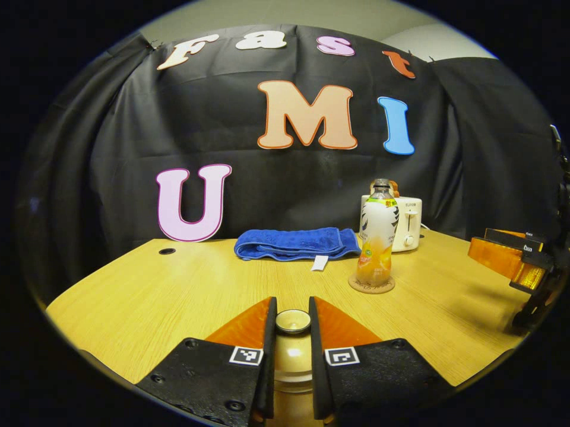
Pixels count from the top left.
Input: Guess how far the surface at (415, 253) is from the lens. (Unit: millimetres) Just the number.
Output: 419
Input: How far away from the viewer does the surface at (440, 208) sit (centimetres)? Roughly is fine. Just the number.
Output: 60
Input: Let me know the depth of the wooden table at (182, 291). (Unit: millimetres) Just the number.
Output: 283
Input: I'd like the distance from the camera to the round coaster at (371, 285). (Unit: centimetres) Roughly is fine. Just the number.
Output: 28
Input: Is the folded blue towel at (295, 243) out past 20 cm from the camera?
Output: Yes
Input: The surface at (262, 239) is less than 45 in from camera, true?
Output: Yes
